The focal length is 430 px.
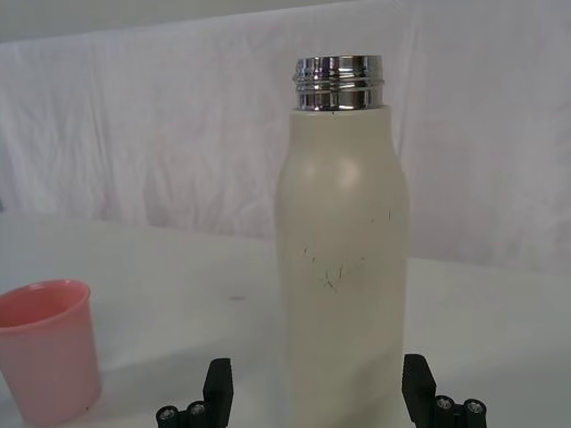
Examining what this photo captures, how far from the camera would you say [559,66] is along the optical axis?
463 mm

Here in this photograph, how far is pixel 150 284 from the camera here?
0.500m

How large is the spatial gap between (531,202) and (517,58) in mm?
168

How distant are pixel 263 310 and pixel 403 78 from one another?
0.331 m

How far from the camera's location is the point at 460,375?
0.312m

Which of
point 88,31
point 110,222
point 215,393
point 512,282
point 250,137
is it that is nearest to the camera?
point 215,393

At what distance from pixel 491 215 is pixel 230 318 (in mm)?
350

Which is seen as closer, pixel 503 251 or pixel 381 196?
pixel 381 196

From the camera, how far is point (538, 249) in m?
0.519

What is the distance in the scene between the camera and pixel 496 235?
1.759ft

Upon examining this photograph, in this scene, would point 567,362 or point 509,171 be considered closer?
point 567,362

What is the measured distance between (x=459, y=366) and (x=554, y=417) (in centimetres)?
7.0

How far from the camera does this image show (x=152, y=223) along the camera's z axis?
789 millimetres

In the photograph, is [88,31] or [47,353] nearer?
[47,353]

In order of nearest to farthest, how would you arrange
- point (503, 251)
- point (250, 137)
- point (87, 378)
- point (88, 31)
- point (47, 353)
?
1. point (47, 353)
2. point (87, 378)
3. point (503, 251)
4. point (250, 137)
5. point (88, 31)

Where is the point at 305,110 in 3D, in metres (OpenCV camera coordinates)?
(0.009, -0.047, 0.195)

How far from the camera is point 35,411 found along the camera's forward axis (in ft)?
0.939

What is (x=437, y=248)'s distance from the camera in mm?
573

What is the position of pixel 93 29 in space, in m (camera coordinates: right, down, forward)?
(-0.452, -0.433, 1.037)

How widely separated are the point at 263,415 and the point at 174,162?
51.9 cm

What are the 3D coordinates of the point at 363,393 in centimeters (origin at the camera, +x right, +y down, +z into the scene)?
(3.9, 8.9, 20.8)

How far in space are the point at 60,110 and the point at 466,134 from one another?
0.701 meters

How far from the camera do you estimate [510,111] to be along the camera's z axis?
49.3 cm
